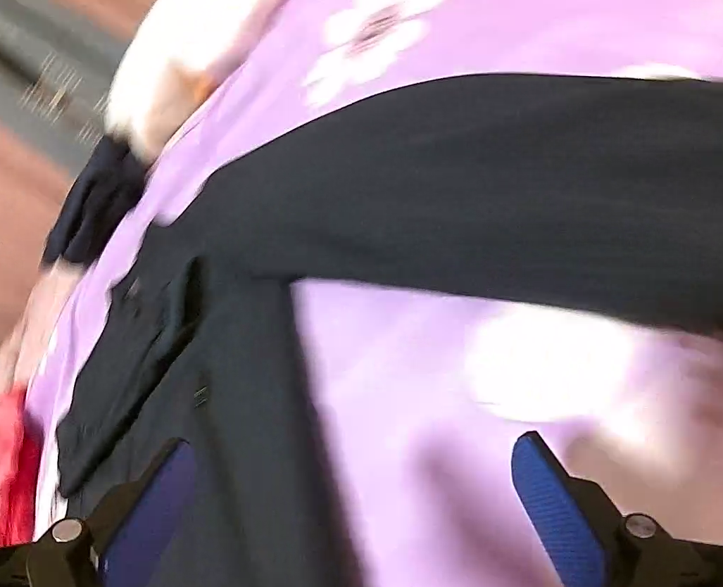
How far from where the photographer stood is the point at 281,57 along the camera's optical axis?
0.591 metres

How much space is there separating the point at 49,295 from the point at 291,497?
1.261 meters

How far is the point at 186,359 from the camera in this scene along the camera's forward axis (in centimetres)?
33.9

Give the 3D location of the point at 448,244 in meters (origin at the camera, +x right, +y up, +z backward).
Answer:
(0.039, 0.022, -0.189)

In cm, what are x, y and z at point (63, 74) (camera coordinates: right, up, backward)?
(-92.9, 70.8, -99.7)

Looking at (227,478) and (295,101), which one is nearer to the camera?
(227,478)

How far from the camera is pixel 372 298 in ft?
0.781

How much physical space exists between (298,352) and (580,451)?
6.60 inches

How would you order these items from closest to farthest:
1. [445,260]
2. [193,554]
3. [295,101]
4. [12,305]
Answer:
[445,260] < [193,554] < [295,101] < [12,305]

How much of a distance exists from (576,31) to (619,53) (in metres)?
0.043

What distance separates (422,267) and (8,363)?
148.1 centimetres

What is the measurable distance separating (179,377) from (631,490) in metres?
0.330

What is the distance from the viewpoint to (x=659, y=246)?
114 mm

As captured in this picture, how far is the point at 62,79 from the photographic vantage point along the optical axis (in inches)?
39.51

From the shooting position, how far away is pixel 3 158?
3.356ft

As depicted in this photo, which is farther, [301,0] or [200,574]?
[301,0]

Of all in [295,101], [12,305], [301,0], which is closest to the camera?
[295,101]

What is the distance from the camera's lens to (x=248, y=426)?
243 mm

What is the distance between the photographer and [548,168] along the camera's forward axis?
0.522ft

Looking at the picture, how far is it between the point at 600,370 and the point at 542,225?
5.8 cm

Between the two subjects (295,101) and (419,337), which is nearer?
(419,337)

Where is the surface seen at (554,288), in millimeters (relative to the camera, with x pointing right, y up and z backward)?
(74, 3, -155)

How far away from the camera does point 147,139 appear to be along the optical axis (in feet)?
2.412
